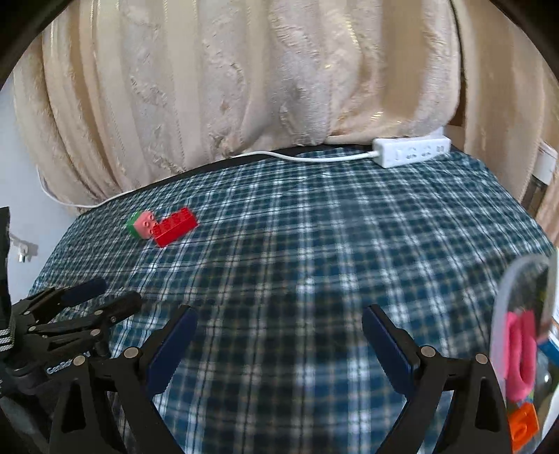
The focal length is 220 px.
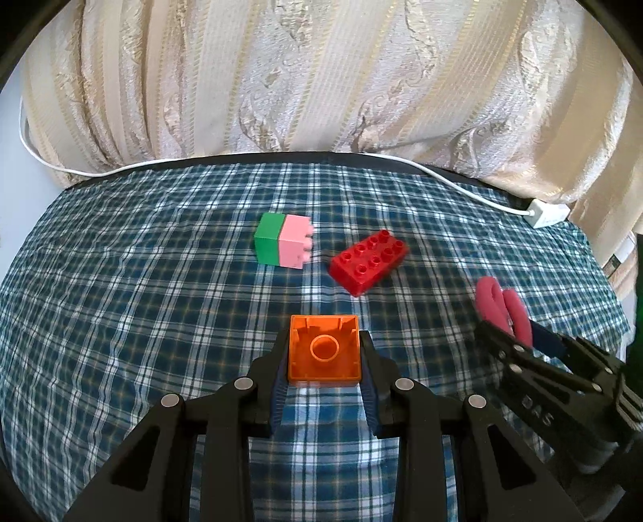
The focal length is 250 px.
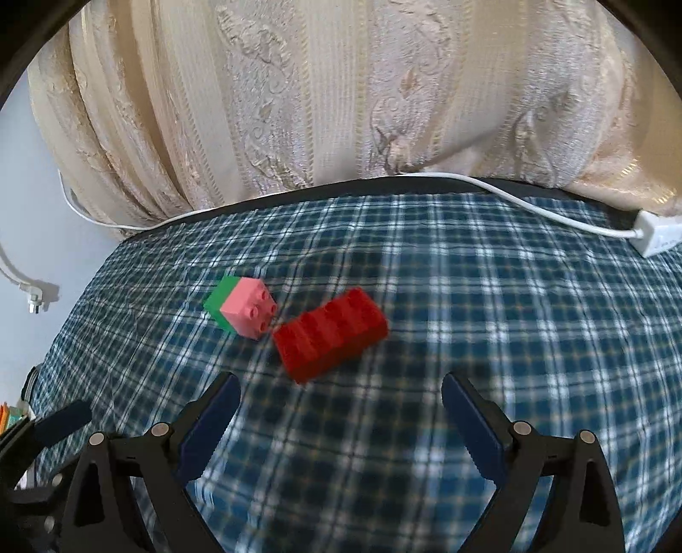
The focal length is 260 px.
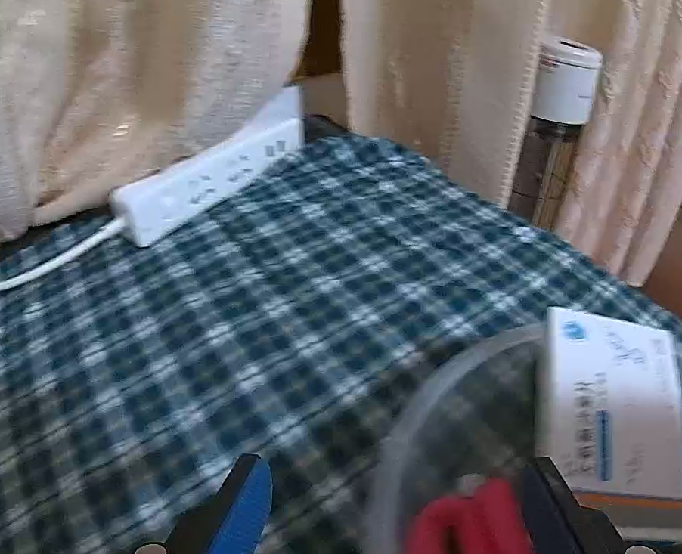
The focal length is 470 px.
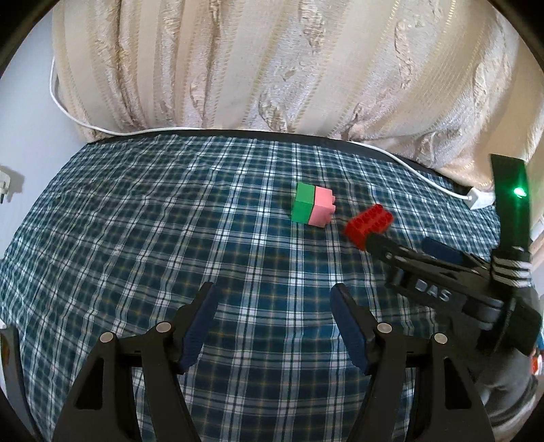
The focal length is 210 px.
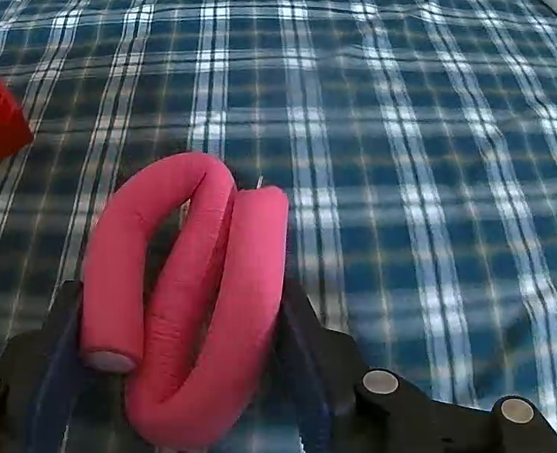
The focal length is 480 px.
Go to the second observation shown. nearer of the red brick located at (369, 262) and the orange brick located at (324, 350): The orange brick.
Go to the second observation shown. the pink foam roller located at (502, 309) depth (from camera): 157 millimetres.
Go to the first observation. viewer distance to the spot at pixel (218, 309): 180 millimetres.
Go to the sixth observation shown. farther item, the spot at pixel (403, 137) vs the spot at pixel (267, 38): The spot at pixel (267, 38).
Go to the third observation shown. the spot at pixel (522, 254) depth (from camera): 175 millimetres.
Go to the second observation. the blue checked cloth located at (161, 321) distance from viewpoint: 159 millimetres.
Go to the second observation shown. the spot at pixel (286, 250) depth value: 189 millimetres.
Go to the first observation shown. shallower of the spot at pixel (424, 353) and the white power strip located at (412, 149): The spot at pixel (424, 353).
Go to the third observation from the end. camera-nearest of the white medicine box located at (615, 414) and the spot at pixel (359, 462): The white medicine box located at (615, 414).
